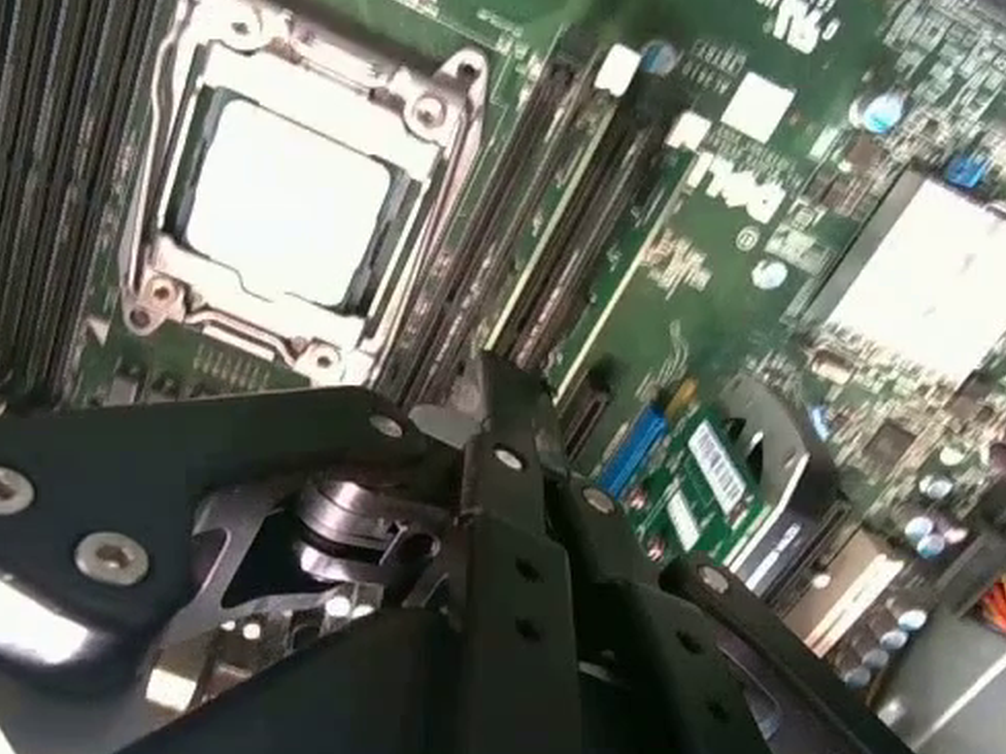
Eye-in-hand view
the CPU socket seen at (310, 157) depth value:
19.8 centimetres
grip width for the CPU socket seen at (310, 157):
7.5 centimetres
